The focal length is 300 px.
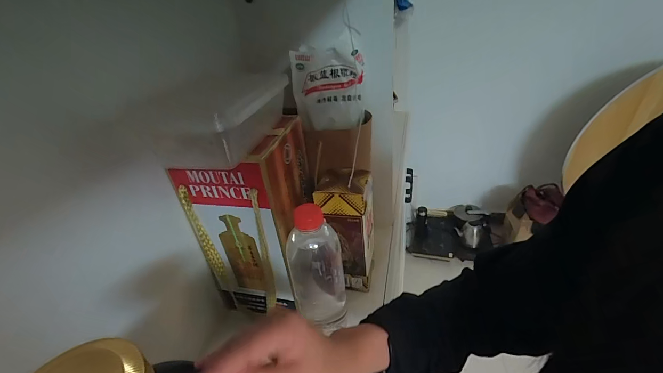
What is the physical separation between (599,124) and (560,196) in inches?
14.59

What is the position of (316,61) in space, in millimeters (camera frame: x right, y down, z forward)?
(-24, -199, 485)

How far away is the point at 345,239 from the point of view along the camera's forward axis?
0.526 m

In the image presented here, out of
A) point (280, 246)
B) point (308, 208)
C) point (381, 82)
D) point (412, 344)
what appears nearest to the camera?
point (412, 344)

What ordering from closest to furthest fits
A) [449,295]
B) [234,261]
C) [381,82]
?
1. [449,295]
2. [234,261]
3. [381,82]

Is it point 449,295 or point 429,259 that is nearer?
point 449,295

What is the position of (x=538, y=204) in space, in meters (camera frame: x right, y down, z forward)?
(0.975, 0.087, 1.434)

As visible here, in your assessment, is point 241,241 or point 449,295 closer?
point 449,295

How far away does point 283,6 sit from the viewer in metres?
0.449

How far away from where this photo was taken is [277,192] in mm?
413

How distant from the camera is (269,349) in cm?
21.7

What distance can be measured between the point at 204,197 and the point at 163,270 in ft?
0.448

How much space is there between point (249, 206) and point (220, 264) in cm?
14.3

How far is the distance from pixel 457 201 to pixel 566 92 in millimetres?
867

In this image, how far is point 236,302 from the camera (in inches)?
21.92

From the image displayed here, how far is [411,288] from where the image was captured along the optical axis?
1584 millimetres

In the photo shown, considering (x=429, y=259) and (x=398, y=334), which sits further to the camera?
(x=429, y=259)

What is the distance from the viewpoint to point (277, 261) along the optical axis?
0.458 meters

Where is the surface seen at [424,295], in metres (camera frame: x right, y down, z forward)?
(0.107, 0.126, 0.351)

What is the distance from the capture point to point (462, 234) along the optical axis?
5.684ft

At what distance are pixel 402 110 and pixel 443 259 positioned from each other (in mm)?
860

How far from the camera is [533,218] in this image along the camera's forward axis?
1431 millimetres

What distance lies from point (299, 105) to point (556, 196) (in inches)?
56.44
